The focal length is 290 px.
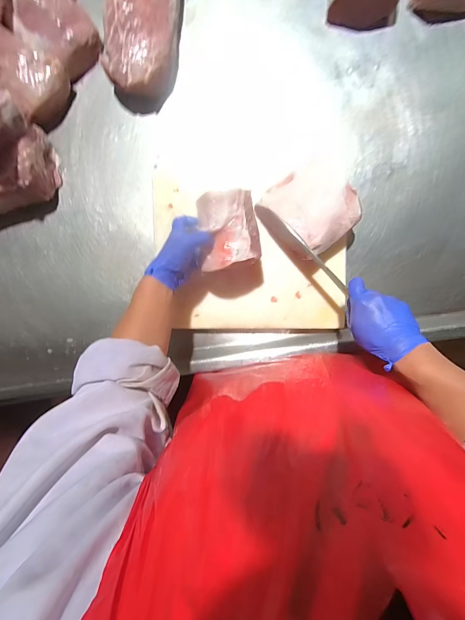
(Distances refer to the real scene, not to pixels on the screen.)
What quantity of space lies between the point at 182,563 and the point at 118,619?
37 mm

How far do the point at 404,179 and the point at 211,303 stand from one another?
17.64 inches

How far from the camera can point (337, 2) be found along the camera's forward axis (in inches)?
21.14

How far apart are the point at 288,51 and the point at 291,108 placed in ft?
0.379

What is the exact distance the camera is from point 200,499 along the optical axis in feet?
0.676

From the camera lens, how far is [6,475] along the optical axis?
26.6cm

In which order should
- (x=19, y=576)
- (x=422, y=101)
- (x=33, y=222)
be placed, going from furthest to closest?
(x=33, y=222)
(x=422, y=101)
(x=19, y=576)

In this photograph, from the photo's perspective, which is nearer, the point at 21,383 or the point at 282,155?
the point at 282,155

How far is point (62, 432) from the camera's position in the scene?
311 millimetres

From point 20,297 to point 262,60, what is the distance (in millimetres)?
704

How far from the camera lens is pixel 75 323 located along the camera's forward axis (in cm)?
63.2

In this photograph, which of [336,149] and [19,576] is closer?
[19,576]

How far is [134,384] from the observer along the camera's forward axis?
0.355 metres

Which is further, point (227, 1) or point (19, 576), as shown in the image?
point (227, 1)

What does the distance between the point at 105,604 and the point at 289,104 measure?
0.736 meters

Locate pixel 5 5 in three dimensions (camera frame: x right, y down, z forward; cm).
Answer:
(-42.9, -57.7, 56.6)

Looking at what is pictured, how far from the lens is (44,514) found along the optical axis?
21.4 centimetres

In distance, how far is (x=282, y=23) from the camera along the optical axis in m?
0.589

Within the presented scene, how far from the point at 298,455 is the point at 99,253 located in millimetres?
563

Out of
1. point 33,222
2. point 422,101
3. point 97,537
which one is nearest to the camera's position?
point 97,537

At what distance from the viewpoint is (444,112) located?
22.03 inches

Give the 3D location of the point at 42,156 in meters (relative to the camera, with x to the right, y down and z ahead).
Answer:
(-0.377, -0.306, 0.593)

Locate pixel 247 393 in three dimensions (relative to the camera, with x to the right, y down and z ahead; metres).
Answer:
(0.018, 0.098, 0.343)
